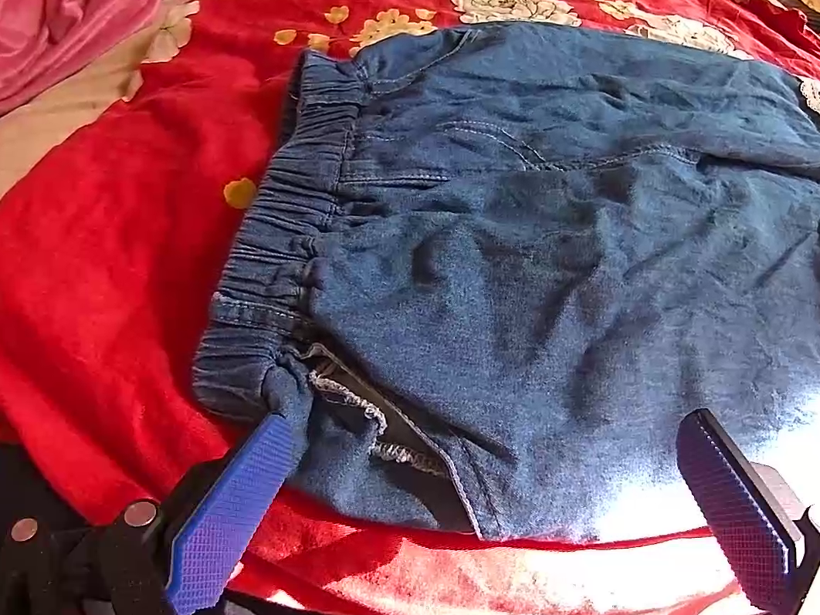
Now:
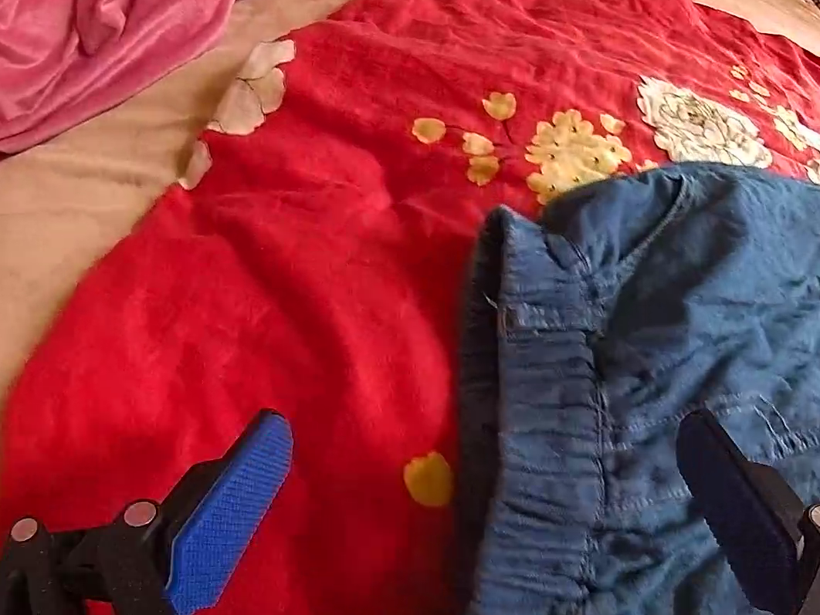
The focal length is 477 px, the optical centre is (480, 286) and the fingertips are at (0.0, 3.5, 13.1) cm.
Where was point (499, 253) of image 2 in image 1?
[301, 70]
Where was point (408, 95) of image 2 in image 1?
[273, 19]
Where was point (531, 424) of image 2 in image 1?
[297, 141]
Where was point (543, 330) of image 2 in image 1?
[323, 105]
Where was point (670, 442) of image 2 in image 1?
[398, 143]
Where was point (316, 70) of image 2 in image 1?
[213, 15]
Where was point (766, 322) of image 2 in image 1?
[523, 96]
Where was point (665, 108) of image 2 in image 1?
[476, 0]
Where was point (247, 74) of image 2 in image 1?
[167, 24]
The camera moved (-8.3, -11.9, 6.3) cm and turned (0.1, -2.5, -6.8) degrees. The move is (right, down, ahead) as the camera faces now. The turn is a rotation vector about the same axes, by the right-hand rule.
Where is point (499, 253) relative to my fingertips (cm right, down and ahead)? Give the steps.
Same point in image 1: (301, 70)
Lens distortion: too large to triangulate
Depth by eye ≈ 18.3 cm
Right of the camera = (x − centre x) × depth / focal length = (499 − 480) × 18.3 / 477 = 0.7 cm
Down from the camera = (y − centre y) × depth / focal length = (253 − 286) × 18.3 / 477 = -1.3 cm
From the fingertips = (right, down, depth) − fingertips = (0.7, -1.3, 18.3) − (0.0, 3.5, 13.1) = (0.7, -4.8, 5.2) cm
Between the fingers? no
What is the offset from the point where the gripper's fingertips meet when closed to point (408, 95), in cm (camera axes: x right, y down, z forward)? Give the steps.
Same point in image 1: (273, 19)
Lens distortion: too large to triangulate
Depth by eye ≈ 25.1 cm
Right of the camera ≈ -4.0 cm
Down from the camera ≈ -10.8 cm
From the fingertips = (right, down, depth) − fingertips = (-4.0, -10.8, 25.1) − (0.0, 3.5, 13.1) = (-4.0, -14.3, 12.0) cm
Between the fingers? no
